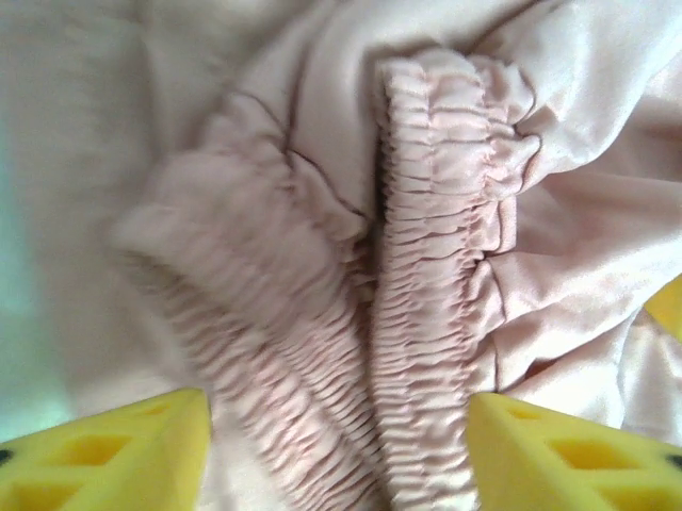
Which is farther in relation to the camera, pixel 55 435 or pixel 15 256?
pixel 15 256

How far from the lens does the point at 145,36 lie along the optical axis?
102mm

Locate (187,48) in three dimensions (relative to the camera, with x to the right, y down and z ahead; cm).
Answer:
(-3.8, -5.5, 10.8)

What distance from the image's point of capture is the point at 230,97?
11.4 centimetres

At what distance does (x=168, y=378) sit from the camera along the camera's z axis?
0.112 m

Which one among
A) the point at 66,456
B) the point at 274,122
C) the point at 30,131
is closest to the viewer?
the point at 66,456

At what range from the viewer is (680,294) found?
17.7cm

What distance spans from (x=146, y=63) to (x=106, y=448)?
0.287 ft

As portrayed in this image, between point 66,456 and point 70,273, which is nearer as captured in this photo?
point 66,456

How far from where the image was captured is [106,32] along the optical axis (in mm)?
98

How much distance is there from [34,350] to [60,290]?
15 mm

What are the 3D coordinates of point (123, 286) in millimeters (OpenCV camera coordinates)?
(-53, 7, 106)

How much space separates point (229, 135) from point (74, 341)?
0.065 metres

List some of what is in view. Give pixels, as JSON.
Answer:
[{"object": "gathered elastic waistband", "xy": [426, 319]}]

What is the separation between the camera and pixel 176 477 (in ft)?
0.253

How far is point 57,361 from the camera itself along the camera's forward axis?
99 mm

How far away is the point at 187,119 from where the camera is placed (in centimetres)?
11.0
